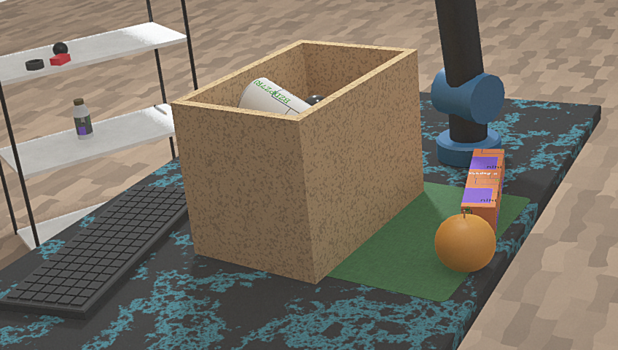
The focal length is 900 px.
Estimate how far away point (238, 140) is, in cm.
111.0
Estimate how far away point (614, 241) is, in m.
2.410
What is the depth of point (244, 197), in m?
1.143
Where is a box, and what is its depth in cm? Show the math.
Position in the image: (484, 185)
Opposite edges: (465, 187), (502, 192)
Span in pixels = √((502 - 465)² + (192 - 187)²) = 37 px
Actual span ≈ 5.1 cm
Depth = focal length × actual span / span in pixels = 900 × 5.1 / 37 = 124.1 cm
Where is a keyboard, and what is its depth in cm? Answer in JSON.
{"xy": [100, 255], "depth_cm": 122.6}
